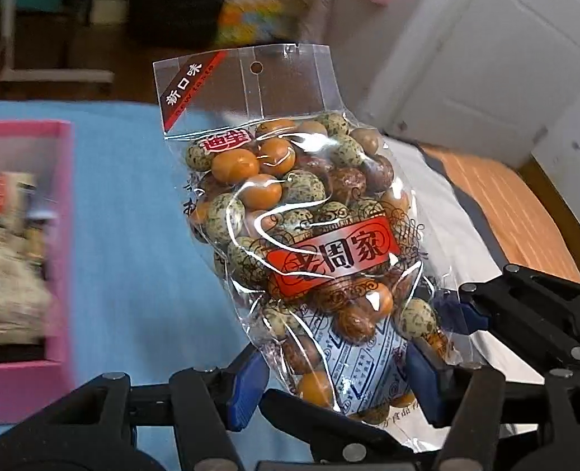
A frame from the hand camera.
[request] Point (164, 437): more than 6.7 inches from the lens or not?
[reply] yes
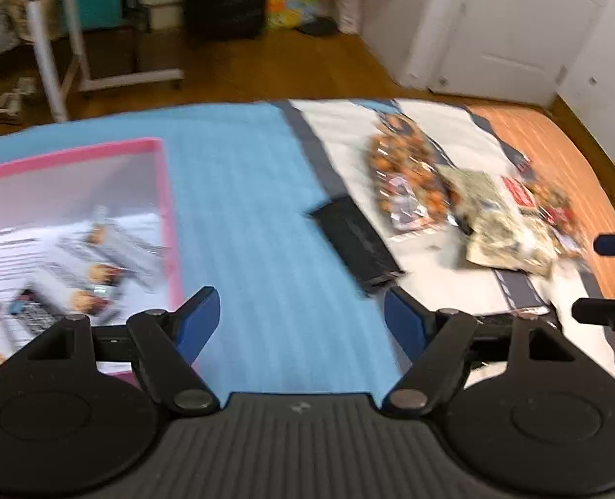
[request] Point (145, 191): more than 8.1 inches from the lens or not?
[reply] yes
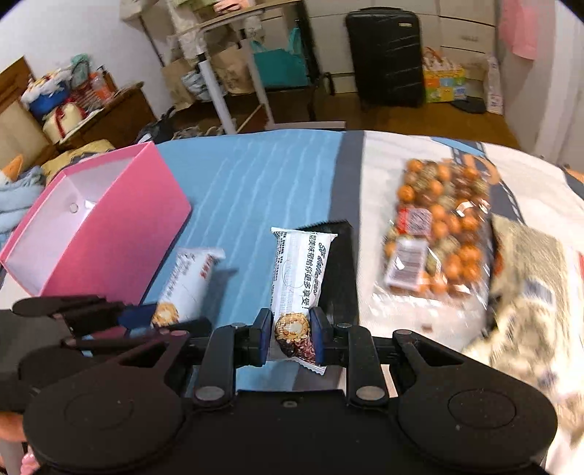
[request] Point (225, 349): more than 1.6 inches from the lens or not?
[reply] yes
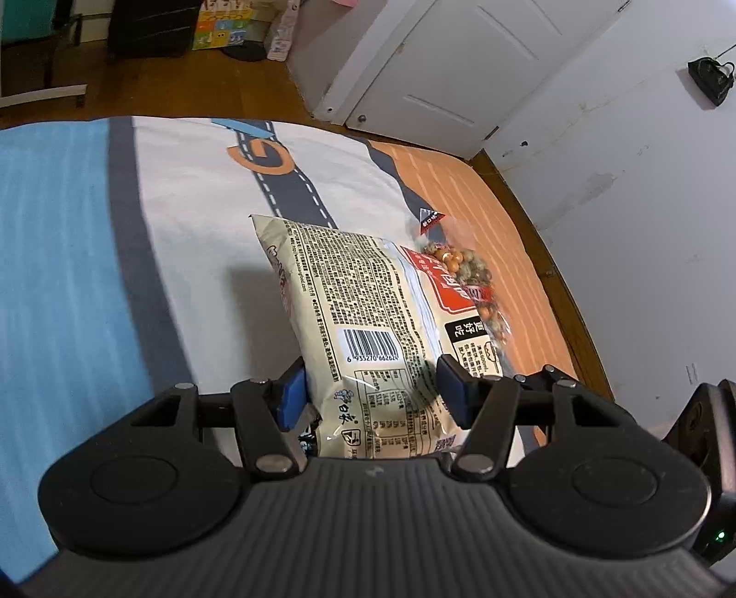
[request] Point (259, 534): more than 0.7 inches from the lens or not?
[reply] yes
